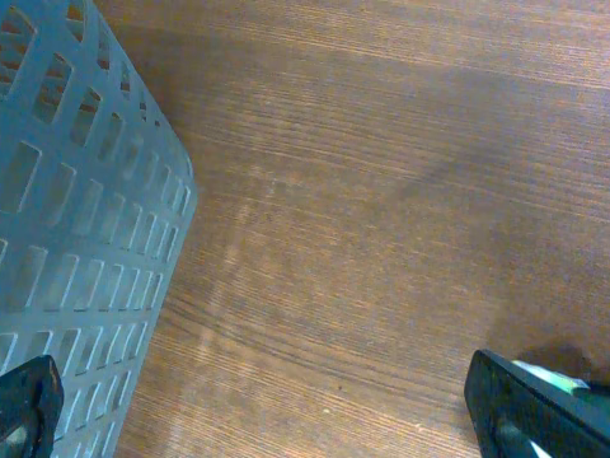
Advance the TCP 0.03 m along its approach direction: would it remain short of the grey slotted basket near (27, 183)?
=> Yes
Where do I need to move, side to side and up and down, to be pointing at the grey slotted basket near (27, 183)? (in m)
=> 0.092 m left and 0.019 m up should do it.
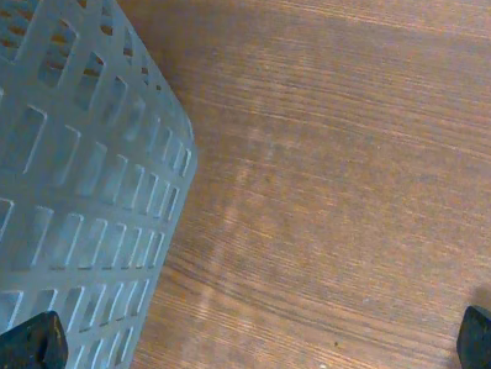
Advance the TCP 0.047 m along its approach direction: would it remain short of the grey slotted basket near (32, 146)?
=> Yes
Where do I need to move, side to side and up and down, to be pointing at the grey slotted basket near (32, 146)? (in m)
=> 0.092 m left and 0.019 m up should do it.
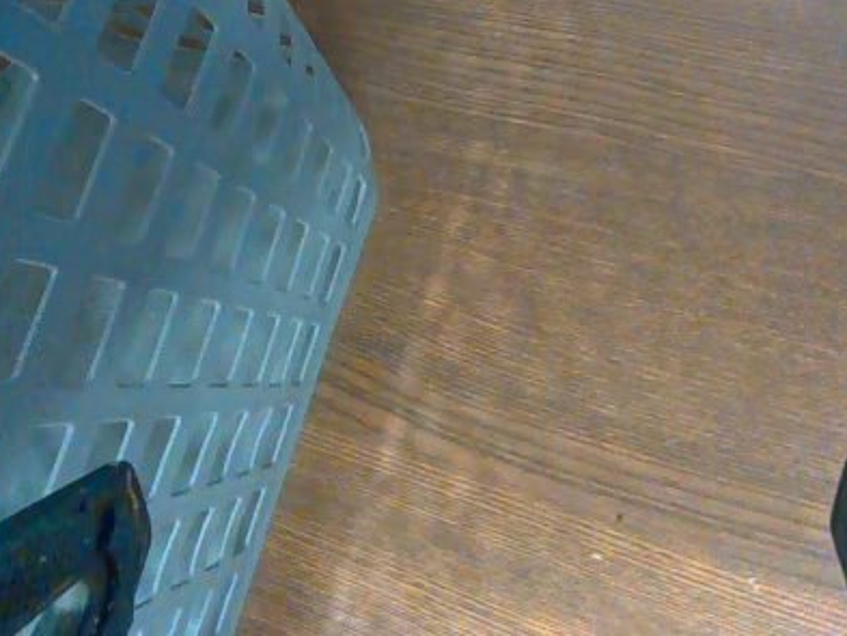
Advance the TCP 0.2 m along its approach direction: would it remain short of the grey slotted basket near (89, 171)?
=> No
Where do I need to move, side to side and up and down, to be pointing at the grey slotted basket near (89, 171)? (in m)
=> 0.091 m left and 0.019 m up should do it.
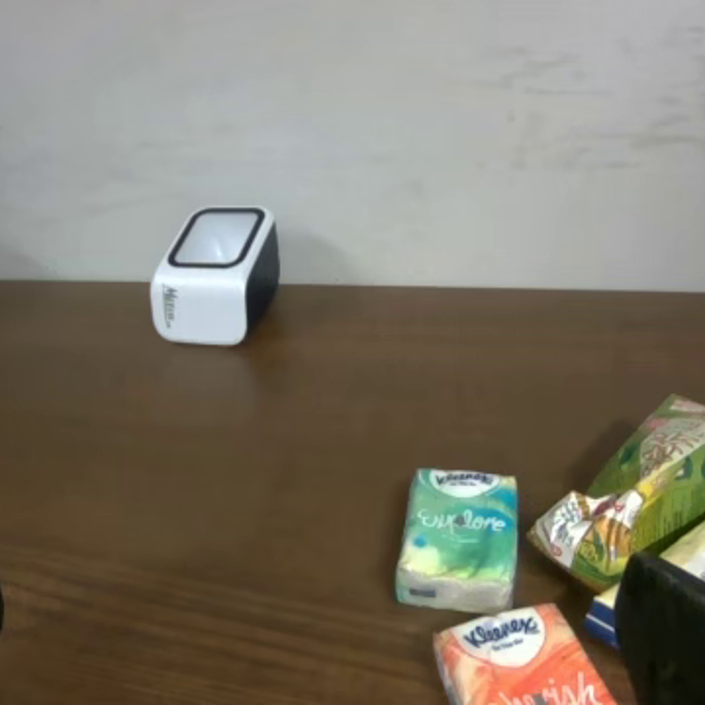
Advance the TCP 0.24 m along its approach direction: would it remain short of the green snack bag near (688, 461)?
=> No
